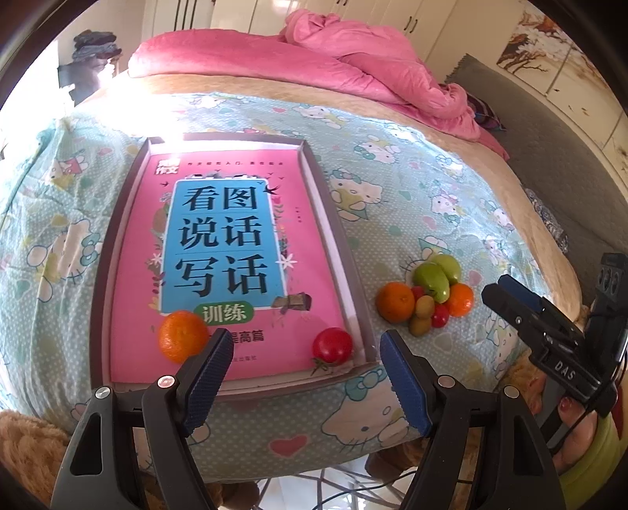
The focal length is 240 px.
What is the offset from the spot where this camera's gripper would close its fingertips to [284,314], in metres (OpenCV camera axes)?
(-0.021, 0.005, 0.074)

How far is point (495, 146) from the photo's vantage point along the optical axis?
41.68 inches

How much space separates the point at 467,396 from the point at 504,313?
115 mm

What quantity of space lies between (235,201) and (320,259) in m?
0.114

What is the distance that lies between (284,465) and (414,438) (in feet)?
0.459

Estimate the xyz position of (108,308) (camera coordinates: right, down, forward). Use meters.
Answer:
(-0.170, 0.033, 0.152)

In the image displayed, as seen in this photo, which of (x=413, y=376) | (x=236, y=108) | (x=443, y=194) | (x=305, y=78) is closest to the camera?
(x=413, y=376)

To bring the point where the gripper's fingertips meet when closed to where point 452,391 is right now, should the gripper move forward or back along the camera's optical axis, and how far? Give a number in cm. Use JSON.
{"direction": "back", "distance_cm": 6.5}

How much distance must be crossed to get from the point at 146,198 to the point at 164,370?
18.6 cm

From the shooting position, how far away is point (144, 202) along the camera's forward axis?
21.6 cm

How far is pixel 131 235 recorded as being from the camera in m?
0.194

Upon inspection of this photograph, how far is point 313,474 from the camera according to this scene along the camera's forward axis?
0.360m

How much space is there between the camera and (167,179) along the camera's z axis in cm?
24.1

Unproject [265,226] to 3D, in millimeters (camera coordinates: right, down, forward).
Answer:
(-45, -44, 246)

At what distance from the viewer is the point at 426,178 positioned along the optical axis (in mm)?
434

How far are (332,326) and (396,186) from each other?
28.4 centimetres

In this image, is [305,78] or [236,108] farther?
[305,78]

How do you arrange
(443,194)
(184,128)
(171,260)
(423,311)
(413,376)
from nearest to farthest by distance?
(413,376)
(171,260)
(423,311)
(184,128)
(443,194)

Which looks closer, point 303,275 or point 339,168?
point 303,275

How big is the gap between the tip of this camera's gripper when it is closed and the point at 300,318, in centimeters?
7.8

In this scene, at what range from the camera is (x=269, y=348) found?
186mm

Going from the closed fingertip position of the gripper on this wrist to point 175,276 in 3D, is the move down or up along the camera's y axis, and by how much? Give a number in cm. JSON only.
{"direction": "up", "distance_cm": 2.8}

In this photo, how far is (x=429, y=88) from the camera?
20.03 inches

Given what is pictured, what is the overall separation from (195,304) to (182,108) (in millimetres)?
394

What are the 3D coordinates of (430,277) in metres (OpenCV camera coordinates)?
(0.143, 0.011, 0.261)

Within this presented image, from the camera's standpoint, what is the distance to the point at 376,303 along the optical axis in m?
0.244

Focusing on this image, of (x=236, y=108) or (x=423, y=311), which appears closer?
(x=423, y=311)
